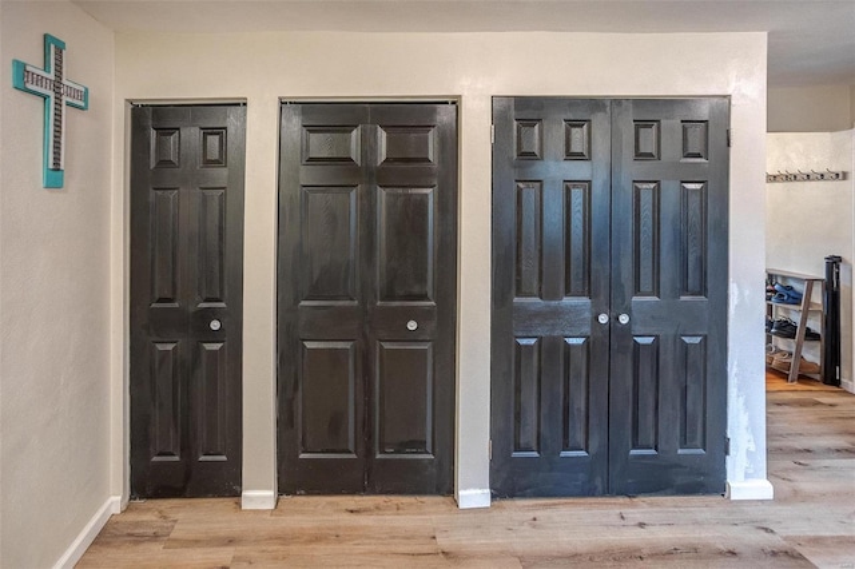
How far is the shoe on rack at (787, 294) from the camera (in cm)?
560.9
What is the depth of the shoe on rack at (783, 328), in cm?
562.9
